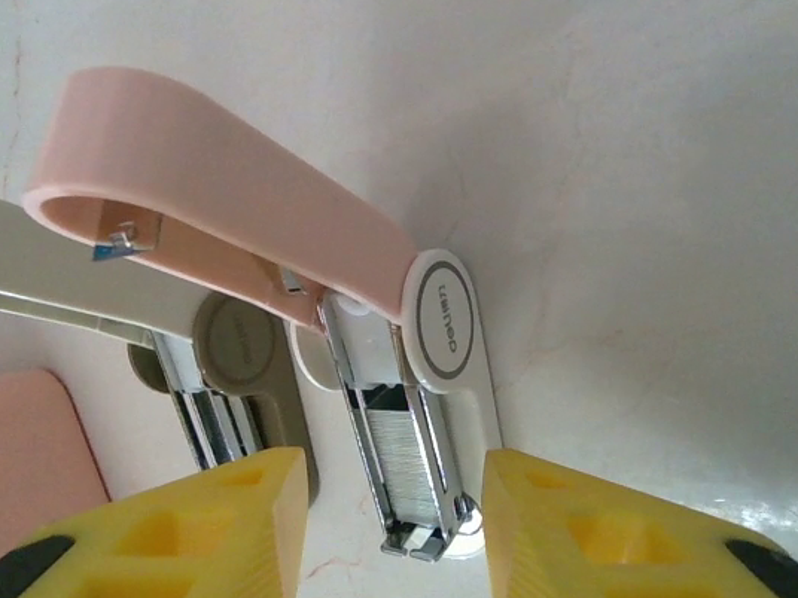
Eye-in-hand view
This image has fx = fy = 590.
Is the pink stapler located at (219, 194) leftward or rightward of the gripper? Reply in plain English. The lateral correction needed for the pink stapler located at (219, 194) is to the left.
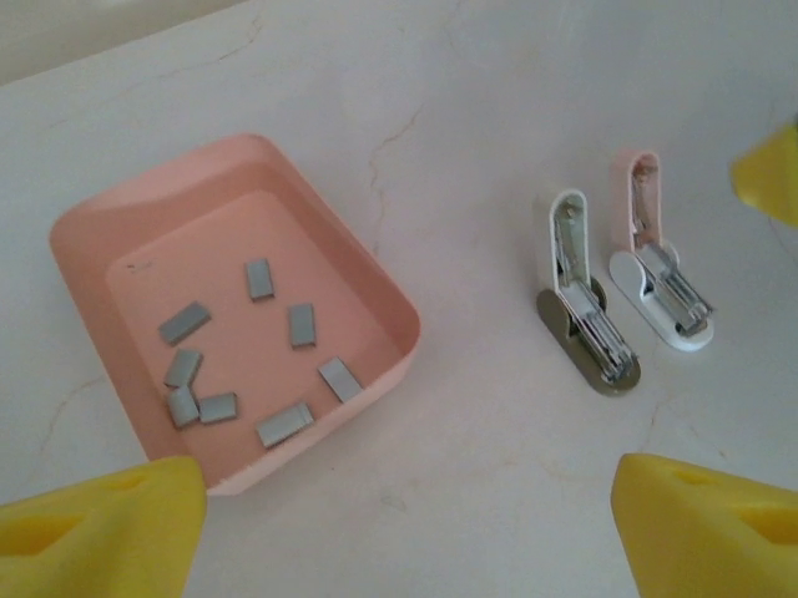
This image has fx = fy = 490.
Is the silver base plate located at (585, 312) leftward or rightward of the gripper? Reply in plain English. The lateral correction needed for the silver base plate located at (585, 312) is to the right.
